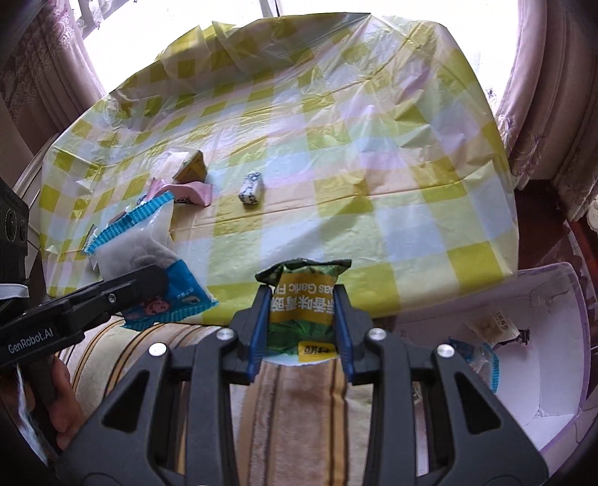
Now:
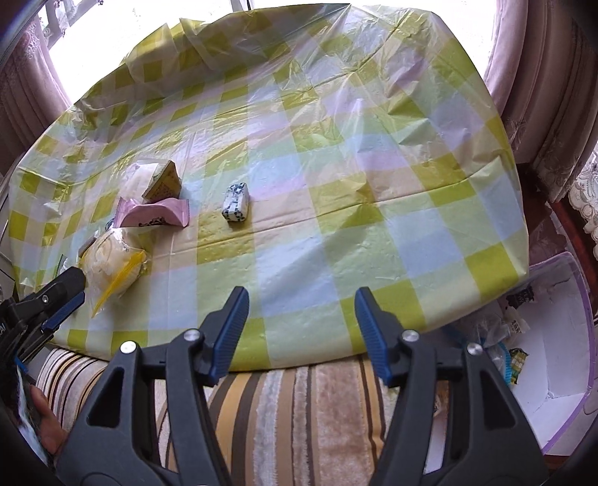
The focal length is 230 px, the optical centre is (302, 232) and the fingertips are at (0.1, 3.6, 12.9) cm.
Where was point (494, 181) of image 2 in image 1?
[485, 183]
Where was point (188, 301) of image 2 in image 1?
[201, 266]
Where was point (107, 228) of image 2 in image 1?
[139, 203]
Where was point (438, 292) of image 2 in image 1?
[417, 277]
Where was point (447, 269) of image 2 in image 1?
[428, 258]
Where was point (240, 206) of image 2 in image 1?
[254, 191]
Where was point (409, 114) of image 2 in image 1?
[412, 121]
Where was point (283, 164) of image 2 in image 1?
[296, 159]
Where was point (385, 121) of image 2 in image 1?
[389, 126]
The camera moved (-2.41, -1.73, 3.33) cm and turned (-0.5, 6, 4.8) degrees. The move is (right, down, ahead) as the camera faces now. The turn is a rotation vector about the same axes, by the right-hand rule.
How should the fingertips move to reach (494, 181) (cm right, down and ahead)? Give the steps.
In image 1: (485, 183)
Lens distortion: too large to triangulate
Depth ≈ 16.7 cm
Right of the camera ≈ 19.3 cm
Down from the camera ≈ -5.1 cm
Offset = (right, down, depth) - fingertips = (19.3, -5.1, 16.7) - (0.1, 3.6, 12.9) = (19.2, -8.7, 3.8) cm
Would closing now pinch that exact spot? no
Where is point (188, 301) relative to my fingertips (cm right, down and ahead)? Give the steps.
In image 1: (201, 266)
Lens distortion: too large to triangulate
Depth ≈ 17.1 cm
Right of the camera ≈ -9.6 cm
Down from the camera ≈ 5.8 cm
Offset = (right, down, depth) - fingertips = (-9.6, 5.8, 17.1) - (0.1, 3.6, 12.9) = (-9.7, 2.2, 4.2) cm
Would closing now pinch that exact spot? no
